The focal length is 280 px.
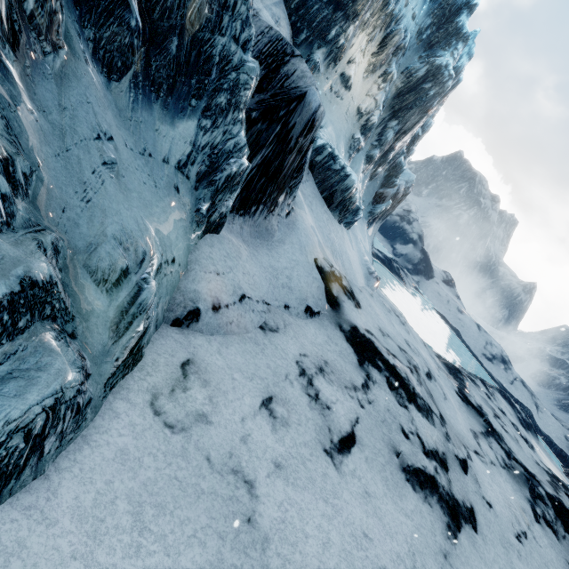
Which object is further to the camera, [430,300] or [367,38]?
[430,300]

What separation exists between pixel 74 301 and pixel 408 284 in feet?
106

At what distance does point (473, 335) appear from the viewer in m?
38.5

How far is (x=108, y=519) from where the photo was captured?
2.15 metres

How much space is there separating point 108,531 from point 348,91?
14.9 meters

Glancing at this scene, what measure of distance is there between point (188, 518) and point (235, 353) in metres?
1.98

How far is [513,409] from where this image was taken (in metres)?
22.4

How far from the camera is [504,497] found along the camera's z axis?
8125 millimetres

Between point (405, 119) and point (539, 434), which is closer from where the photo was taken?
point (405, 119)

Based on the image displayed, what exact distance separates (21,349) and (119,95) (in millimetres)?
2584

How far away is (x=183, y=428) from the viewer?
2959mm

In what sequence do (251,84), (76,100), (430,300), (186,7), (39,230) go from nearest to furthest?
(39,230) → (76,100) → (186,7) → (251,84) → (430,300)

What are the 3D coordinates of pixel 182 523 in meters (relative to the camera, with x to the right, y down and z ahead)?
(-0.88, 2.06, 2.46)

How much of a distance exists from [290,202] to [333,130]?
246 inches

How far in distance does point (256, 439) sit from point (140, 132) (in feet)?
12.3

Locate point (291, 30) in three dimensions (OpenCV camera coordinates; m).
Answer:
(0.24, -9.17, 10.27)

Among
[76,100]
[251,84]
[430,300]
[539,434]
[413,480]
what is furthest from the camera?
[430,300]

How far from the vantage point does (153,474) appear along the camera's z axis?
2.54 meters

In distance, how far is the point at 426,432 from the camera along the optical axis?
657 cm

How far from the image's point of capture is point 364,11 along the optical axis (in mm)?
10633

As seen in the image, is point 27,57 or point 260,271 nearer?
point 27,57

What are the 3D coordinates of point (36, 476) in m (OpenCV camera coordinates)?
(-1.74, 1.35, 2.00)

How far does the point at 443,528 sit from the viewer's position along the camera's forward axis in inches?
200
